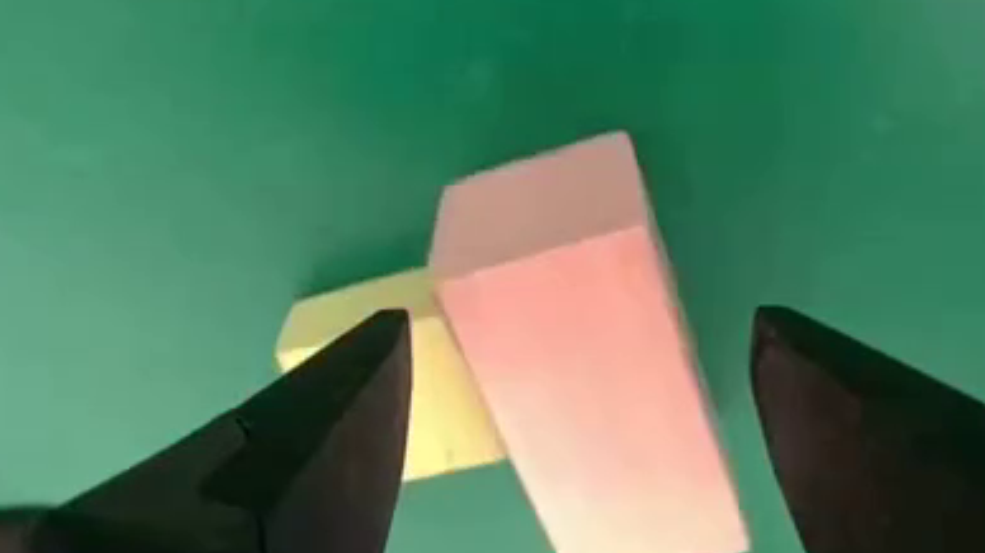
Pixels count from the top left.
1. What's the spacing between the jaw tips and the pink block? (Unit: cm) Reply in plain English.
It's 0.5 cm.
